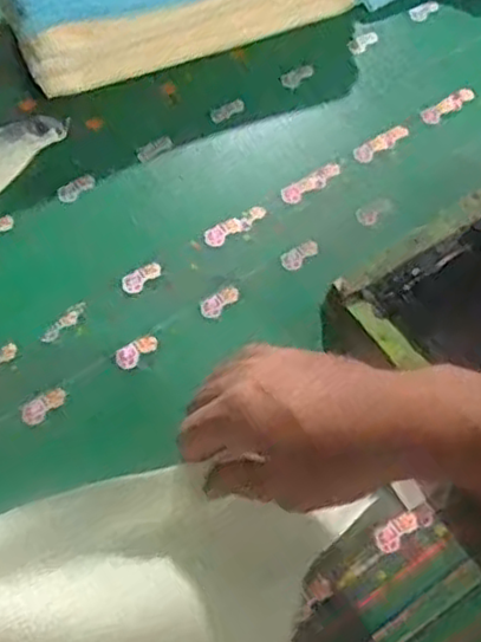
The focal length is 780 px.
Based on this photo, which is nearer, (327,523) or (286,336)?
(327,523)

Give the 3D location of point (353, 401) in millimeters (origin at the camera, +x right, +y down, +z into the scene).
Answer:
(58, 41, 414)

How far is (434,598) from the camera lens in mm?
520

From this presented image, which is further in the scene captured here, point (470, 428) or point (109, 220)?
point (109, 220)

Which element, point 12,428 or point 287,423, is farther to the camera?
point 12,428

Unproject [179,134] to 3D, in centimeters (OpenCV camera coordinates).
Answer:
(-5.3, -16.2, 67.2)

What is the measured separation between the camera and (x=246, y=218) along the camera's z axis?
633 mm

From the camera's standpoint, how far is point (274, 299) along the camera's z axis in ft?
1.966

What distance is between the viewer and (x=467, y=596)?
52.1 centimetres

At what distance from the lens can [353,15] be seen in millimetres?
749

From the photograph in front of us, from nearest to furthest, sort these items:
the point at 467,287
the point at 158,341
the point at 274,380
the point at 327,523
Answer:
the point at 274,380
the point at 327,523
the point at 158,341
the point at 467,287

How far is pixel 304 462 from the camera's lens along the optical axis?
0.426 m

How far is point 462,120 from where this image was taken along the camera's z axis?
2.284 ft

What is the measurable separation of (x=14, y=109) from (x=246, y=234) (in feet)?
0.785

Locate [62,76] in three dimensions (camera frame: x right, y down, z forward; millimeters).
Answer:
(-154, -211, 659)

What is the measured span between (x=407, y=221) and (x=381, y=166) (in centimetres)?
5.9

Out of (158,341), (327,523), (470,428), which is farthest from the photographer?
(158,341)

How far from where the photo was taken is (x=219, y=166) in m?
0.657

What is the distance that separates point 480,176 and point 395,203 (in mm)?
76

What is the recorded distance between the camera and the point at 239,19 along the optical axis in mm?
680

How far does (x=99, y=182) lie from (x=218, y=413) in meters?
0.288

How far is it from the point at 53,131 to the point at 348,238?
264 mm

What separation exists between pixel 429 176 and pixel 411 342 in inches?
6.63
